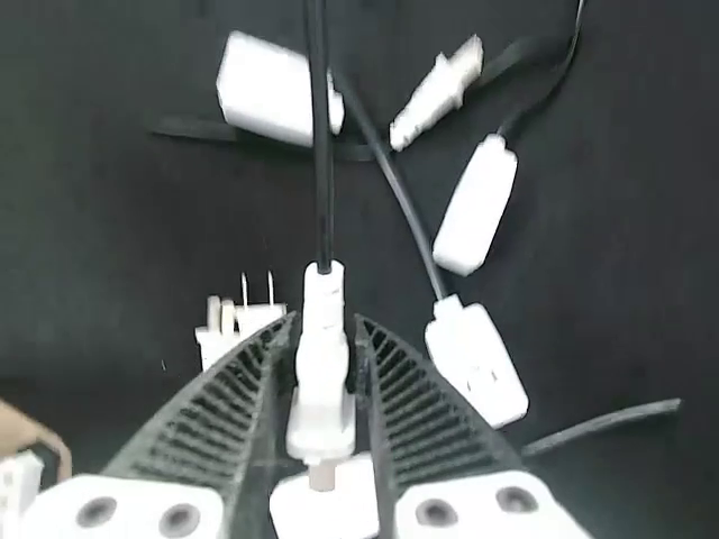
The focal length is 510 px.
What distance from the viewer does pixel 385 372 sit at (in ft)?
0.372

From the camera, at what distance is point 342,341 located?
0.124 m

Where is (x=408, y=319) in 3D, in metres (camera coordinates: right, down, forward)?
(0.026, 0.027, 0.243)

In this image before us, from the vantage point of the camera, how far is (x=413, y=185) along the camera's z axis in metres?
0.252

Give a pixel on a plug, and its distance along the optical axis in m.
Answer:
[317, 387], 0.120 m

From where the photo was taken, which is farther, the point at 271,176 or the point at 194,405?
the point at 271,176

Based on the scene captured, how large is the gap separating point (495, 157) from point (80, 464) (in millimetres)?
242

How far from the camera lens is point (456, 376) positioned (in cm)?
22.2

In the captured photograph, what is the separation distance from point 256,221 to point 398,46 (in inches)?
4.53

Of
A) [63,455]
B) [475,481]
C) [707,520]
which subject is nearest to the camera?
[475,481]

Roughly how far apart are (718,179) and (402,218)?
151 millimetres

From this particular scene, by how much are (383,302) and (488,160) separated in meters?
0.081

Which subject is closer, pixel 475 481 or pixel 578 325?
pixel 475 481

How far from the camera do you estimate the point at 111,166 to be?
263mm

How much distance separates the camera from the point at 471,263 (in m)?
0.227

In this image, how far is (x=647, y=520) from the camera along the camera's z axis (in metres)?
0.225

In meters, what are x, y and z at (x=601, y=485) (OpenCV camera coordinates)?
(0.110, 0.099, 0.228)

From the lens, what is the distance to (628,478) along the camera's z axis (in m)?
0.228
